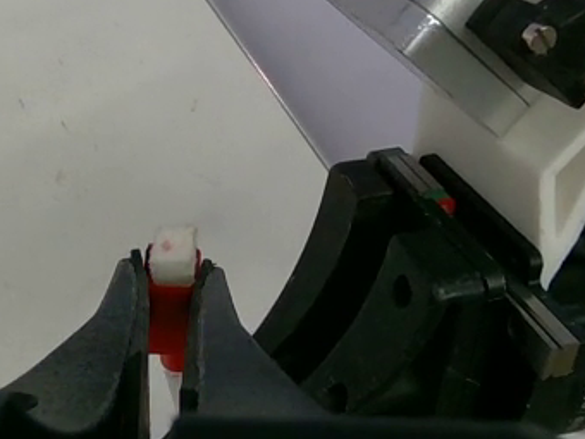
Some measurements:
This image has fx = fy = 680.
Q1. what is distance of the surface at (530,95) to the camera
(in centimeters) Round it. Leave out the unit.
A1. 15

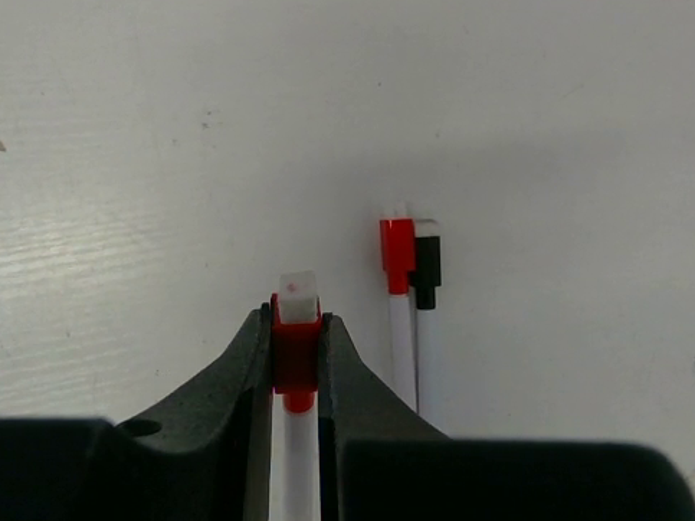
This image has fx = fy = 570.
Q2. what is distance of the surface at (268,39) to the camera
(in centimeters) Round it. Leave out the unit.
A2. 24

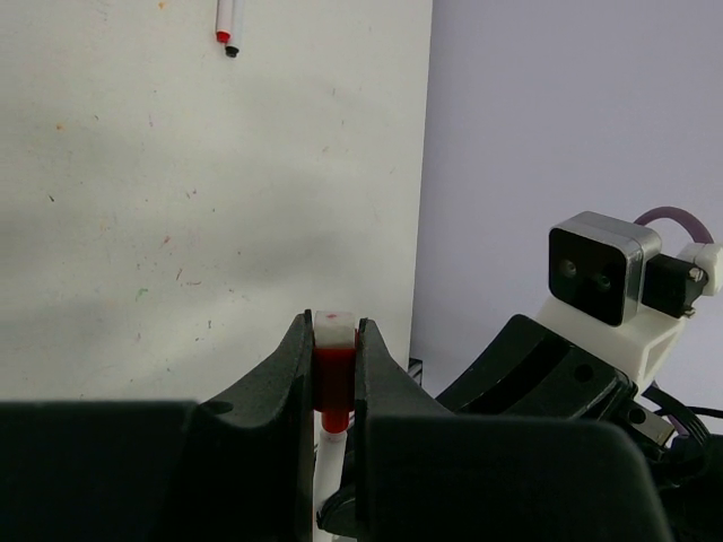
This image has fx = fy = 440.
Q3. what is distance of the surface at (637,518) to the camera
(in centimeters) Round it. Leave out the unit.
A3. 3

